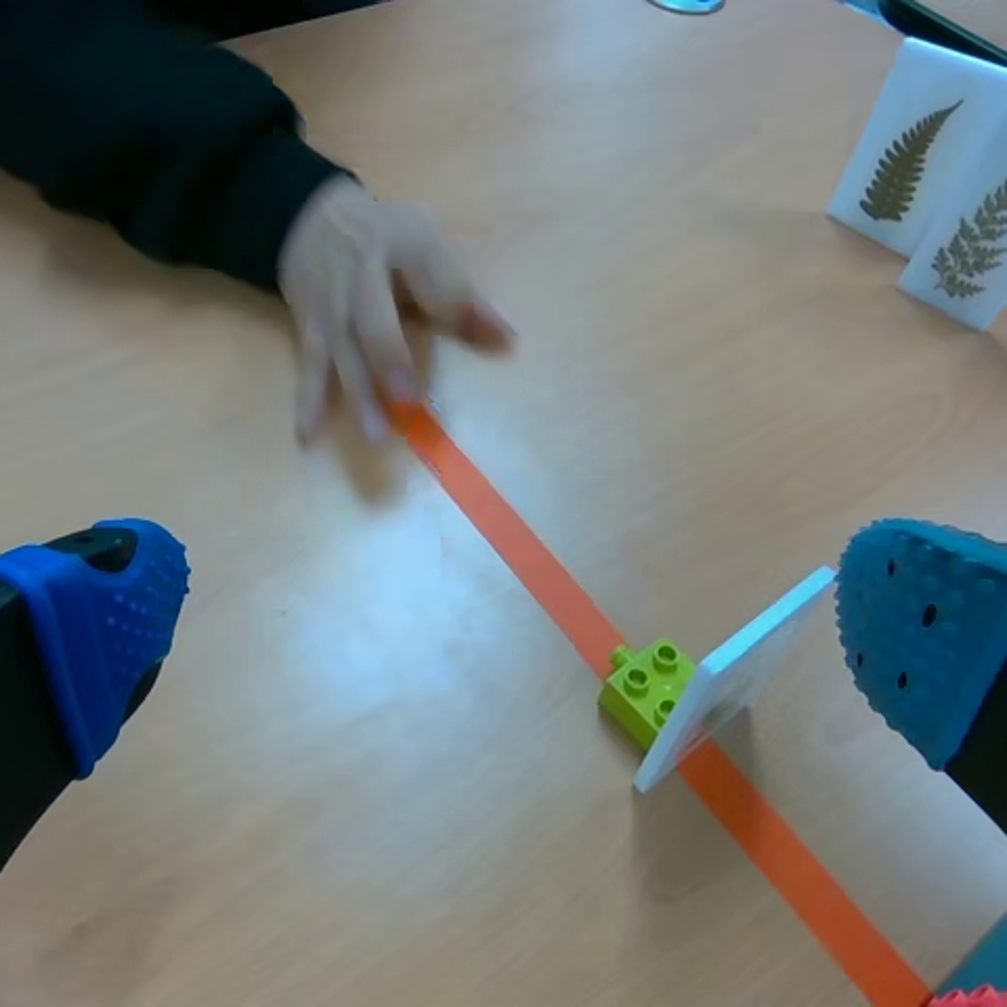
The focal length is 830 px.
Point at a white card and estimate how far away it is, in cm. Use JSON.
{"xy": [940, 103], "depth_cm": 43.9}
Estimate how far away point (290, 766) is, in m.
0.297
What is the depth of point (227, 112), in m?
0.406
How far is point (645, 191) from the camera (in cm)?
50.6
